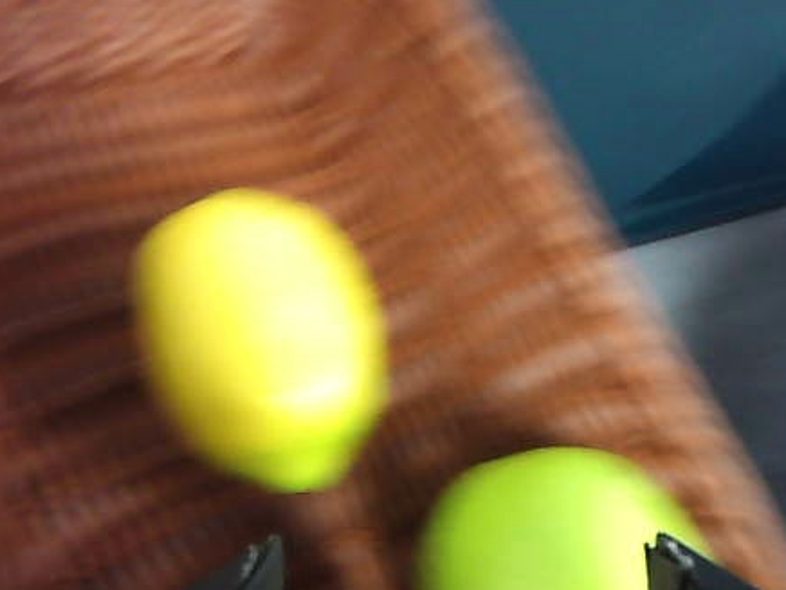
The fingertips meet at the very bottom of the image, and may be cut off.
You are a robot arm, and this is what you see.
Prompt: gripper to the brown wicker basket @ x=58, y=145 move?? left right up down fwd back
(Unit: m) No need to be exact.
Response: 0.12m left, 0.06m up, 0.14m forward

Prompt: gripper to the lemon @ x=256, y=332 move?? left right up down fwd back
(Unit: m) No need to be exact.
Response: 0.05m left, 0.02m up, 0.07m forward

